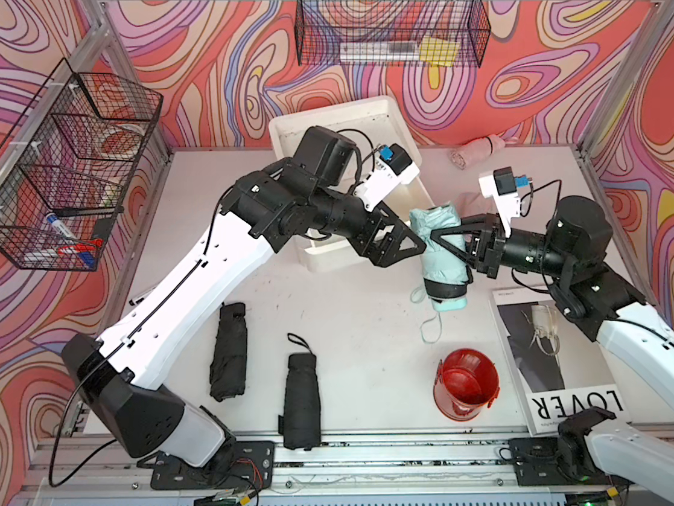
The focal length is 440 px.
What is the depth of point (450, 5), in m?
0.977
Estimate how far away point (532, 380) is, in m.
0.797
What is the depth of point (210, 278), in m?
0.440
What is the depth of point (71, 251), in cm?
66.7
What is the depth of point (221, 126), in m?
1.210
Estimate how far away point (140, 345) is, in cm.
41.3
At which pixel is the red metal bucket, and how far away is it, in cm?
(467, 381), 82.1 cm
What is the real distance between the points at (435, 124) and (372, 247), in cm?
71.9
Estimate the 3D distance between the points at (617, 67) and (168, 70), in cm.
109.2
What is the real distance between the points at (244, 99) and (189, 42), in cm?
19.0
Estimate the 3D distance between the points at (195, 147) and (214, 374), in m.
0.669
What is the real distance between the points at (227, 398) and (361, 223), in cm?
47.1
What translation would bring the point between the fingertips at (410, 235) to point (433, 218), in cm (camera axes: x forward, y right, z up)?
-2.0, 3.2, 2.7
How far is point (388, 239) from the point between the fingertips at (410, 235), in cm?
9.8
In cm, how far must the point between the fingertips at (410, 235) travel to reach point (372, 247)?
10.1
